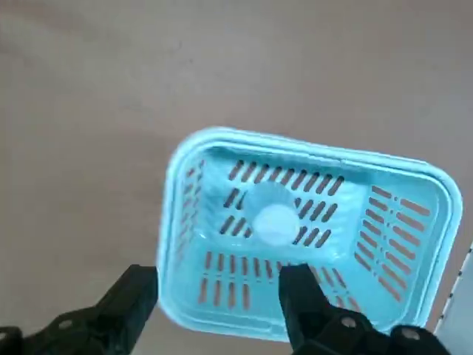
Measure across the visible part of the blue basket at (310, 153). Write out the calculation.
True size ≈ 27.8 cm
Edge pixels: (161, 222), (447, 262)
Apparent size = √((447 − 161)² + (262 − 222)²) = 289 px
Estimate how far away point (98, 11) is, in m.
0.36
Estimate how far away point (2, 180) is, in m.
0.40
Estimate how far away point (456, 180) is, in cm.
41.7
